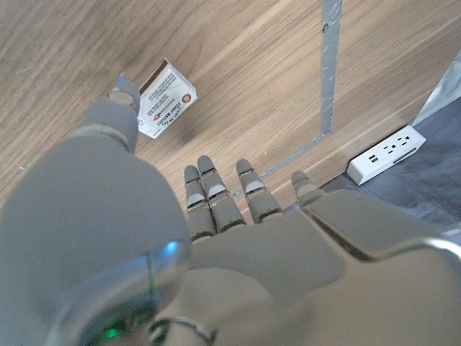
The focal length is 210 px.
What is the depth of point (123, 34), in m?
0.139
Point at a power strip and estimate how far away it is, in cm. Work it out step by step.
Position in the image: (400, 144)
Opposite edges: (378, 143), (392, 166)
Apparent span = sqrt((392 - 378)^2 + (166 - 143)^2) = 27 px
Real span: about 5.9 cm
Depth = focal length * real span / apparent span = 210 * 5.9 / 27 = 45.9 cm
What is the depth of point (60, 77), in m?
0.143
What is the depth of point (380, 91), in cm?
32.7
